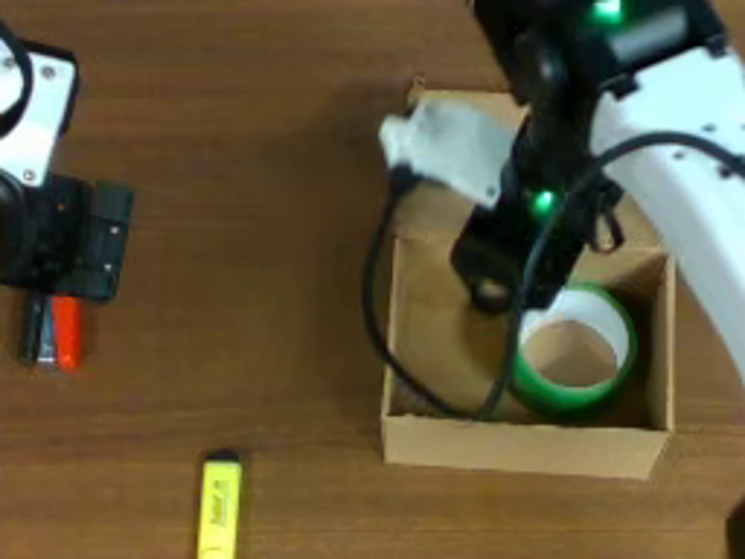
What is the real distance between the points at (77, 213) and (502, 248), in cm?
23.2
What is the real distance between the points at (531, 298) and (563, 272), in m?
0.029
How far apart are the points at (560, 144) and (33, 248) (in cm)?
28.7
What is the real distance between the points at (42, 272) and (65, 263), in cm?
1.3
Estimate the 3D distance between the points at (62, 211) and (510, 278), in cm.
25.0
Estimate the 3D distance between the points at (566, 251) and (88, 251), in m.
0.267
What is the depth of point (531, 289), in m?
0.765
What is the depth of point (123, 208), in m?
0.745
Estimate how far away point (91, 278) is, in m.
0.744
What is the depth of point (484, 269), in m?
0.756
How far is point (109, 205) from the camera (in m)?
0.745
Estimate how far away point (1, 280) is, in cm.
72.0
